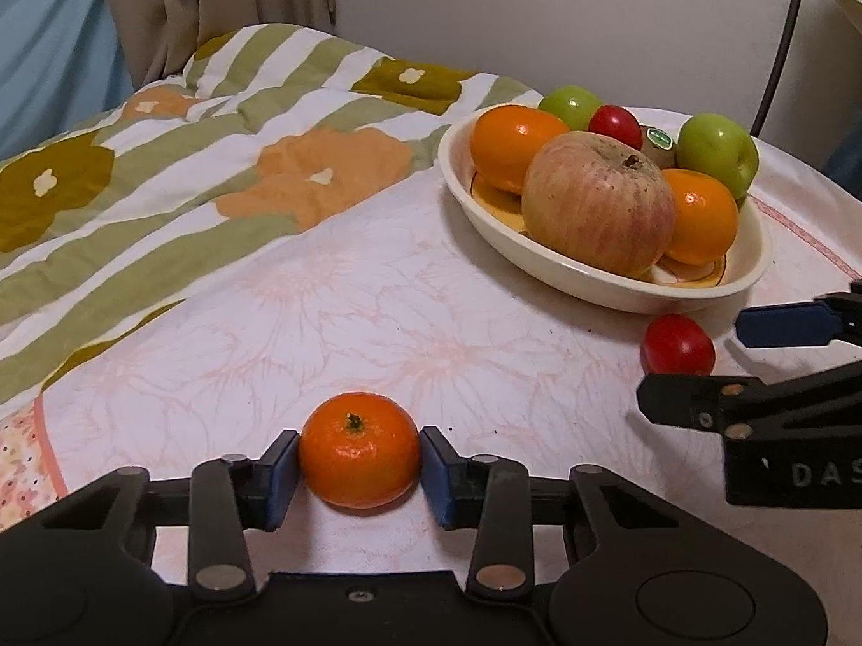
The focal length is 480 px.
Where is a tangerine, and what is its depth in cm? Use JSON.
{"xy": [360, 450], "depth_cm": 13.4}
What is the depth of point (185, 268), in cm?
51.3
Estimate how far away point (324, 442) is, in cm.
13.7
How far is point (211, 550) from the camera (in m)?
0.07
